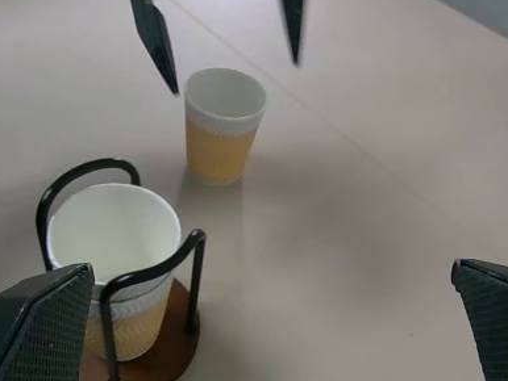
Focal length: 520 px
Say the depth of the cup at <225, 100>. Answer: 44.7 centimetres
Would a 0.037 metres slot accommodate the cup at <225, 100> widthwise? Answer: No
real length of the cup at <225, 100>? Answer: 9.8 centimetres
